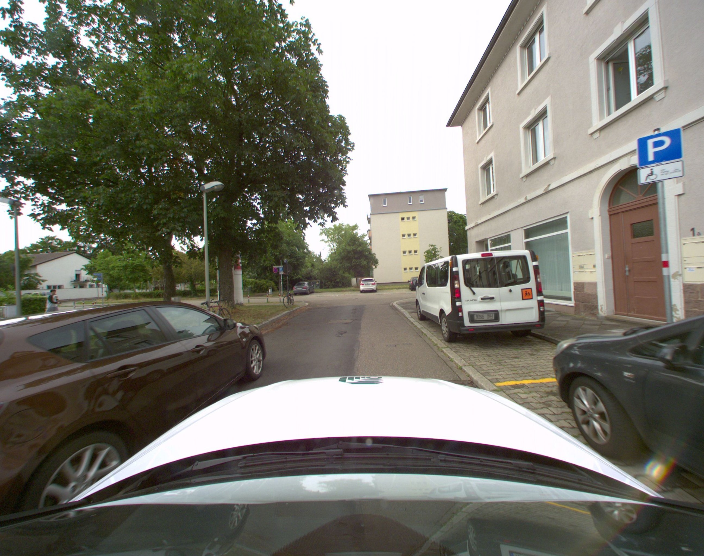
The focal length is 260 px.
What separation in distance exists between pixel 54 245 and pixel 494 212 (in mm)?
92855

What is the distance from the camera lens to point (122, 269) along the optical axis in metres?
32.8

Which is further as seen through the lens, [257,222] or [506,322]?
[257,222]

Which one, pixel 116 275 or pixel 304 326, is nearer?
pixel 304 326

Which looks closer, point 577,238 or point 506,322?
point 506,322

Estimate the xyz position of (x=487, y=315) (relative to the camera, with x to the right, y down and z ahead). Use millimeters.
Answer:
(2658, 780, 5352)

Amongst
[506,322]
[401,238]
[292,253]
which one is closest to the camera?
[506,322]

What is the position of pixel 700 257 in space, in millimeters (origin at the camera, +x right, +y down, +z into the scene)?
(6089, -327, 4667)

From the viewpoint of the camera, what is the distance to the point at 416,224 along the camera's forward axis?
142 ft

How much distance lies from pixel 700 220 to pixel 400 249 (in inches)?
1540

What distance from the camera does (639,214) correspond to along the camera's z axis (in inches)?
229

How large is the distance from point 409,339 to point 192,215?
840cm

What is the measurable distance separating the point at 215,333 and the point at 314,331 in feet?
15.6

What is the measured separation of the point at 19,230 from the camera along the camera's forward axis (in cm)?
872

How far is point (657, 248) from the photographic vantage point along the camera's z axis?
217 inches

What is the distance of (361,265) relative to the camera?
32257 mm

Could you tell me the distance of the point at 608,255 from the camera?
656cm

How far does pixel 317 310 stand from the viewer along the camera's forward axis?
554 inches

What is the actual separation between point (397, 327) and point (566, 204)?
19.7 feet

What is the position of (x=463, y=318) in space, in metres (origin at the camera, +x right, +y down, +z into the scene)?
(2.18, 0.84, 5.41)

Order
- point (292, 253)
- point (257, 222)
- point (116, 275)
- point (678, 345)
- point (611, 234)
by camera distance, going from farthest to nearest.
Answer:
point (116, 275) > point (292, 253) > point (257, 222) > point (611, 234) > point (678, 345)

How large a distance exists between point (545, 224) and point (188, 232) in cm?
1264

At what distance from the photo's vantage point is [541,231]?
9.41m
